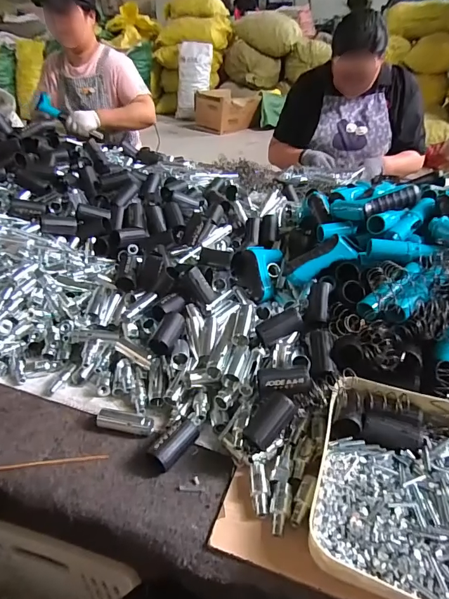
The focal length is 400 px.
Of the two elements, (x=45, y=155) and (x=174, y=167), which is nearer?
(x=45, y=155)

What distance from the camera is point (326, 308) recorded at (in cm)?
57.0

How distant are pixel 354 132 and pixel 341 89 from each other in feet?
0.509

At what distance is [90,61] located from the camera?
168.4 centimetres

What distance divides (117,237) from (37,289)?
16.1cm

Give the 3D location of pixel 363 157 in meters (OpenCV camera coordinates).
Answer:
(0.513, -0.525, 1.476)

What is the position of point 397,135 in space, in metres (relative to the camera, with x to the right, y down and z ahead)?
(0.632, -0.600, 1.465)

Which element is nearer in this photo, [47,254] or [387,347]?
[387,347]

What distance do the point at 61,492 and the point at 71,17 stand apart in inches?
70.58

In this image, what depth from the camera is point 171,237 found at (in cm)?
73.4

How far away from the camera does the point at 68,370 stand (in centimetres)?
59.1

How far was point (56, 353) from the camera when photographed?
618 mm

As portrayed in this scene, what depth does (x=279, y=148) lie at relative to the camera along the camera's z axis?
160.3cm

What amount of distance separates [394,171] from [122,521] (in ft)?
4.842

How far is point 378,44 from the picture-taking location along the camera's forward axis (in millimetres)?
1278

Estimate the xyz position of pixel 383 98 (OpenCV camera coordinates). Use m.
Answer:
(0.578, -0.730, 1.457)

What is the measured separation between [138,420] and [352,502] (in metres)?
0.262

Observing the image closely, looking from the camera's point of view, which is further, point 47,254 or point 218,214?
point 218,214

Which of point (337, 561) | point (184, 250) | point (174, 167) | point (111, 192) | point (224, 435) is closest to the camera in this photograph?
point (337, 561)

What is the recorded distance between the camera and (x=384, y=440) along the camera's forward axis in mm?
440

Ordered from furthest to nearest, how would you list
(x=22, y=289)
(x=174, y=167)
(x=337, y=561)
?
(x=174, y=167)
(x=22, y=289)
(x=337, y=561)

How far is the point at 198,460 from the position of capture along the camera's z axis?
476 millimetres

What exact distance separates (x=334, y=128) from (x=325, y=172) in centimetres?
29.7
